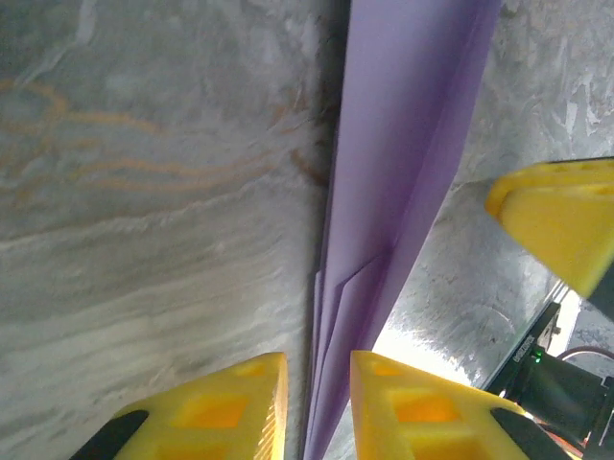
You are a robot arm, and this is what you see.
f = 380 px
Compared with the jaws, is the paper plane located at 403,144 on the left or the right? Answer: right
In the wrist-mounted camera's frame, is an up or a down shift needed to point at the paper plane located at 403,144? Answer: up
